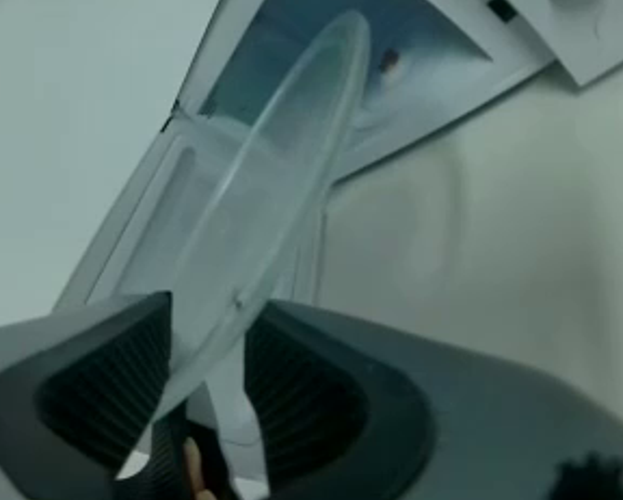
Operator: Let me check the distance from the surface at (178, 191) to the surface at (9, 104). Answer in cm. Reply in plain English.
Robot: The distance of the surface at (178, 191) from the surface at (9, 104) is about 46.0 cm.
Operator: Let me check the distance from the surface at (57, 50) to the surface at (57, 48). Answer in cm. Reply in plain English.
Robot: The distance of the surface at (57, 50) from the surface at (57, 48) is about 0.6 cm.
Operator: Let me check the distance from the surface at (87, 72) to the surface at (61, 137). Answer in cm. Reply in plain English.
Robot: The distance of the surface at (87, 72) from the surface at (61, 137) is about 16.2 cm.
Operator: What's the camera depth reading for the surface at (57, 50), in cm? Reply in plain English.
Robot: The camera sees the surface at (57, 50) at a depth of 44.9 cm.
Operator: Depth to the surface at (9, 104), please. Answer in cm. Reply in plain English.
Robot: The surface at (9, 104) is at a depth of 40.0 cm.
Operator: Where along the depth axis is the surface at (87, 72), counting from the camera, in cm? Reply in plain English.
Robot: The z-distance from the camera to the surface at (87, 72) is 48.9 cm.
